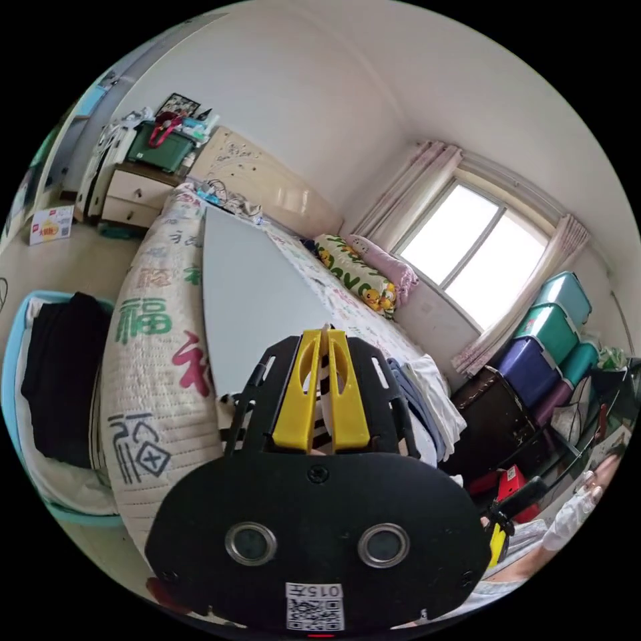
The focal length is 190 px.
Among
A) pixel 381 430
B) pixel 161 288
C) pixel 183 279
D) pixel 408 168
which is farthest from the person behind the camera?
pixel 408 168

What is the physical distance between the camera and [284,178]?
1.905m

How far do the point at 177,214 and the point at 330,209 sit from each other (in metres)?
2.471

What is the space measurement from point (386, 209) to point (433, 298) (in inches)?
56.42

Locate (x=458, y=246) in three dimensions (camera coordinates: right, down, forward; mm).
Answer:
(1894, -1110, 2052)

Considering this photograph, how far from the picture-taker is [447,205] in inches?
83.53

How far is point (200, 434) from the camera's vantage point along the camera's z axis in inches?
7.33

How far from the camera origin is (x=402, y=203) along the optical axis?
2.168m

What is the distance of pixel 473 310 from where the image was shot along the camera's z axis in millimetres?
1877

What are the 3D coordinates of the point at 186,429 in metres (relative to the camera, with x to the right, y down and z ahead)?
(-0.171, 0.129, 0.178)

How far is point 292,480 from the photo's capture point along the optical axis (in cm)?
4.3

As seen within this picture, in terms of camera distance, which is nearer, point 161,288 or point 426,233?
point 161,288

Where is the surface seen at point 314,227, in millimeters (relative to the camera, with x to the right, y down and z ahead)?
(-112, -1539, 2666)

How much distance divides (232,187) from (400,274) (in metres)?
2.078

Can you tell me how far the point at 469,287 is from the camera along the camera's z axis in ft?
6.372

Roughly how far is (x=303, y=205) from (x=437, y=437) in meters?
2.855

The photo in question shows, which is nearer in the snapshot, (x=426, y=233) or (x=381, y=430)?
(x=381, y=430)

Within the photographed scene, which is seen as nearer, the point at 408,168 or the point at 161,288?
the point at 161,288

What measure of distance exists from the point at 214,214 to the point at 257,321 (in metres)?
1.044

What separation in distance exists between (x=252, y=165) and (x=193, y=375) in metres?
2.390

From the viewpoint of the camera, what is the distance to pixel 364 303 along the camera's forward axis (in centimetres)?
176.9

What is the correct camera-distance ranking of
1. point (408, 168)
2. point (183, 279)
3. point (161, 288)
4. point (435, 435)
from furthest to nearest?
1. point (408, 168)
2. point (435, 435)
3. point (183, 279)
4. point (161, 288)

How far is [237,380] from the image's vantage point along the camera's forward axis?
0.897 ft
